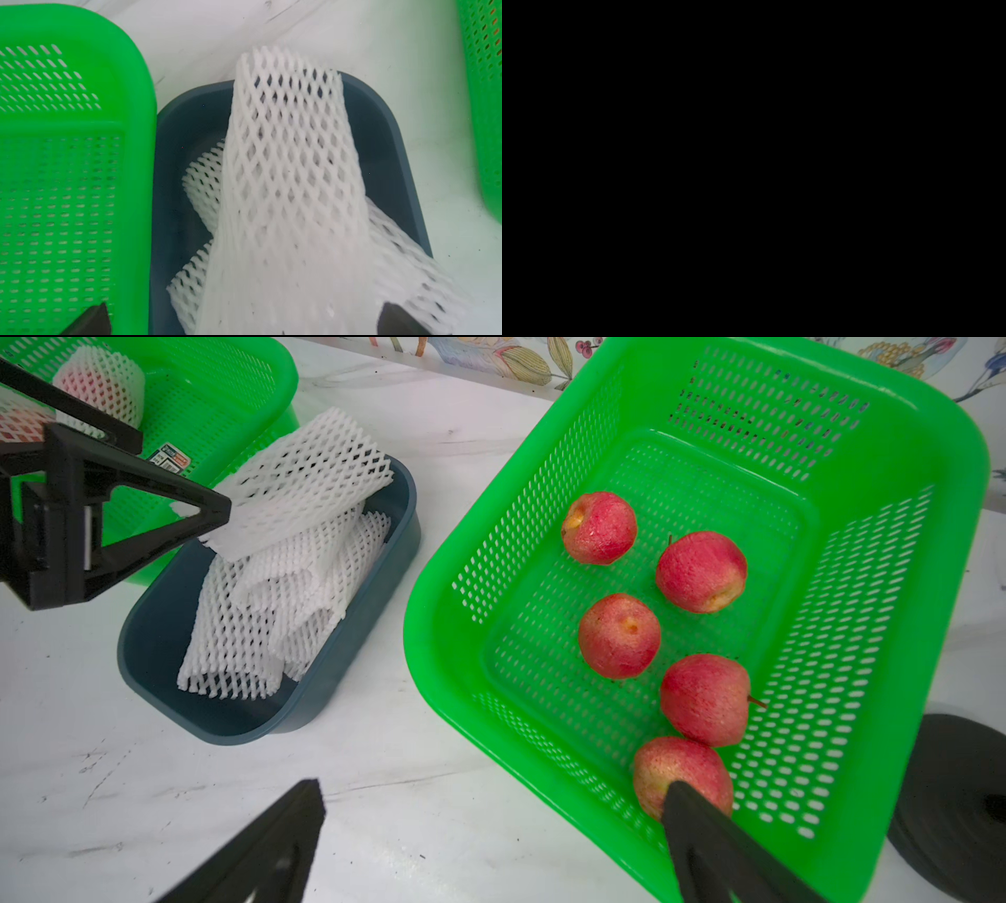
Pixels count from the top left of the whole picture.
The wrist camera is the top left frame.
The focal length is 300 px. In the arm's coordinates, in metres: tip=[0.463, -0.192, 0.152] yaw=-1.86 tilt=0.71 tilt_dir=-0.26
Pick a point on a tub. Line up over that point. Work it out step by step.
Tub: pixel (393, 154)
Where the gripper would land: (249, 269)
Gap right in the image ≈ 0.088 m
Gap up in the image ≈ 0.069 m
Image right, in the arm's axes = (cos(yaw), sin(yaw)) = (cos(-1.86), sin(-1.86)) = (-0.285, -0.958)
Image up, in the arm's axes = (-sin(yaw), cos(yaw)) = (0.958, -0.285)
Move = gap right · image right + gap up · image up = 0.088 · (-0.285, -0.958) + 0.069 · (0.958, -0.285) = (0.041, -0.104) m
Goal = tip + move = (0.463, -0.192) + (0.041, -0.104) = (0.504, -0.296) m
Length of the move = √(0.041² + (-0.104)²) = 0.112 m
Lined up before the move (within 0.02 m)? 0.112 ≥ 0.02, so no
